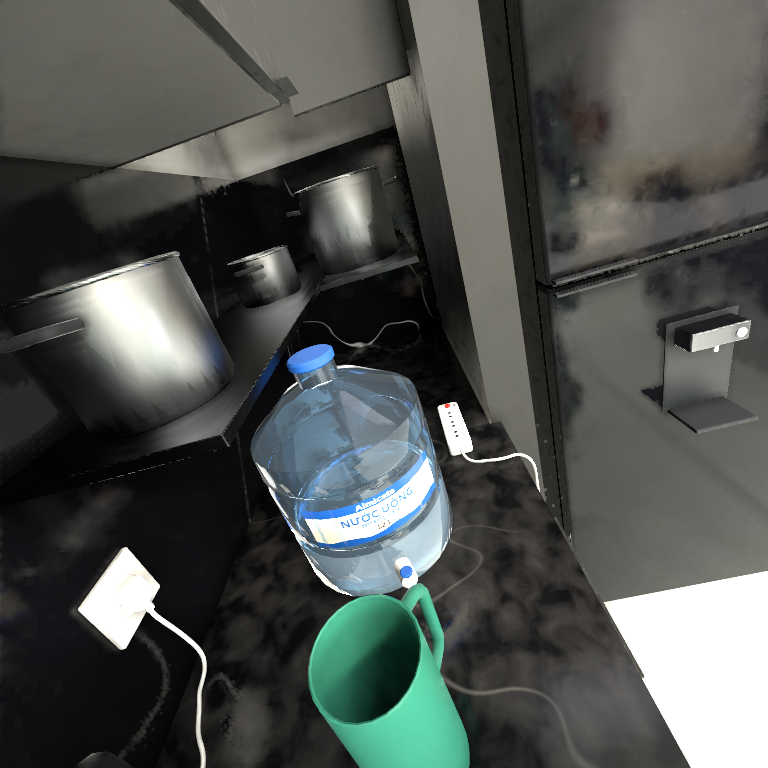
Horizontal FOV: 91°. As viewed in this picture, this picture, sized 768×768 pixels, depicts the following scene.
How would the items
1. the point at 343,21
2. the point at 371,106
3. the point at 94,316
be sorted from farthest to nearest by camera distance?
the point at 371,106, the point at 343,21, the point at 94,316

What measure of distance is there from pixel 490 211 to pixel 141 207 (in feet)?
2.188

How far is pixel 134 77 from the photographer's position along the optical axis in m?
0.395

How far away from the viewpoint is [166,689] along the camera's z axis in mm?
506

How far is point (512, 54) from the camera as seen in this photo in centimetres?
61.3

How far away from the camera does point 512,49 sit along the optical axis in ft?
1.995

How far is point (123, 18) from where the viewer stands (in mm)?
300

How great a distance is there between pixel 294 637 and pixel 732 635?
4.154ft

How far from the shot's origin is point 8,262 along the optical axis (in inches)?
17.75

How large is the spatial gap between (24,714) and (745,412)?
1195 millimetres

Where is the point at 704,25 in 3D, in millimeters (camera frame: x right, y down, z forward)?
(478, -535, 563)

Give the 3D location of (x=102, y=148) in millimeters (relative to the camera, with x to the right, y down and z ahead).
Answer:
(-424, -355, 569)

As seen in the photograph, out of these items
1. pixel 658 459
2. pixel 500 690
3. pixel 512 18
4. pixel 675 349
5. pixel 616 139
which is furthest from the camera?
pixel 658 459

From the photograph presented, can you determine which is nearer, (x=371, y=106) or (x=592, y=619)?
(x=592, y=619)

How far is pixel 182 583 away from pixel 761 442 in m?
1.275

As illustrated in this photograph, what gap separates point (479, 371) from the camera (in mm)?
869

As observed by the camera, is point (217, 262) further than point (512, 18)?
Yes

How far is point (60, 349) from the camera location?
1.129 feet

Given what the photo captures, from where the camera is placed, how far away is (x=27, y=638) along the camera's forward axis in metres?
0.371

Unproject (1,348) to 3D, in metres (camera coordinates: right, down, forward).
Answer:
(-0.308, -0.029, 0.304)

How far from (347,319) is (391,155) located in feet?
1.937

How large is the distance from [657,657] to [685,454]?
0.619m

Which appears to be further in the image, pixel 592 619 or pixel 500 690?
pixel 592 619
